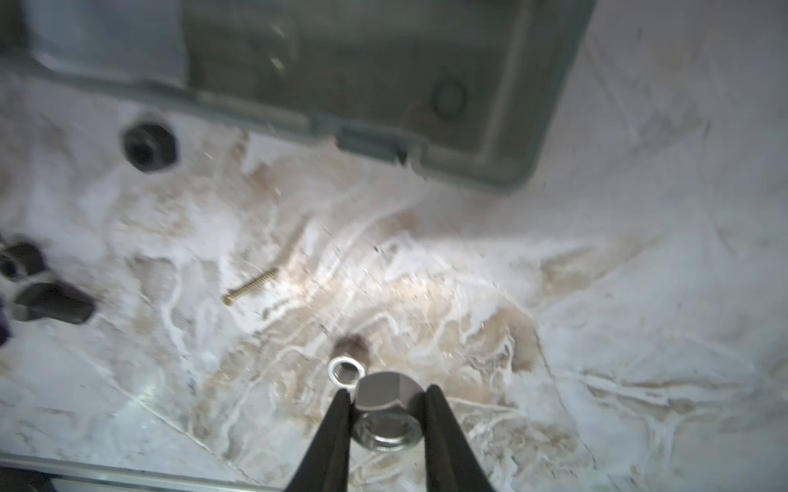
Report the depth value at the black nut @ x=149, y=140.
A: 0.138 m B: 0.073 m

A

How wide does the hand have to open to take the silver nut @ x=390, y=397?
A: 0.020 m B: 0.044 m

A

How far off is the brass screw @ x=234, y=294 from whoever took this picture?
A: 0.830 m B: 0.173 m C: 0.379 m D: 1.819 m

B

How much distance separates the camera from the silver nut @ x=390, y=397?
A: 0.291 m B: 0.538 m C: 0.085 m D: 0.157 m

C

